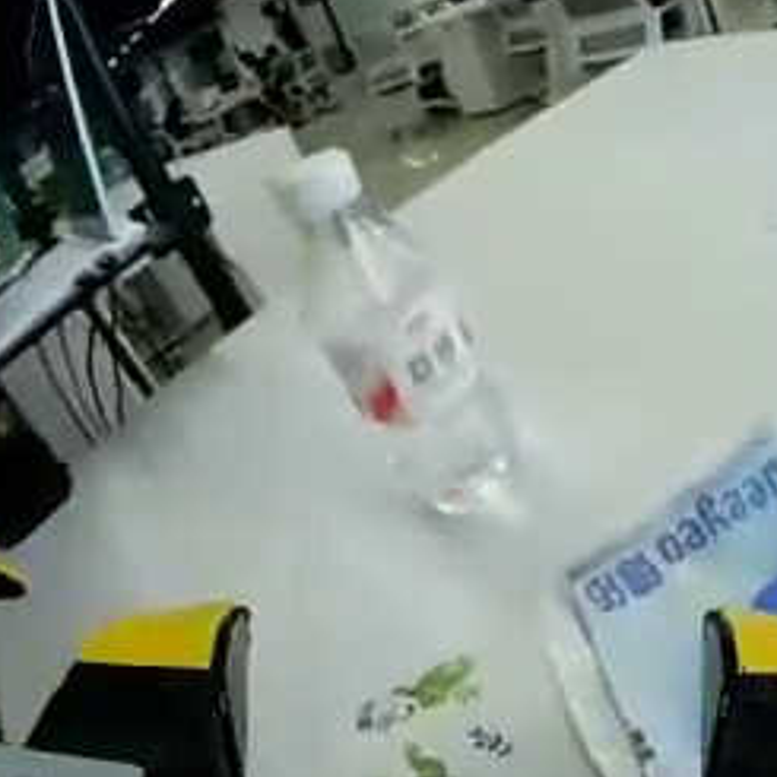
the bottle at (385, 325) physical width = 0.055 m
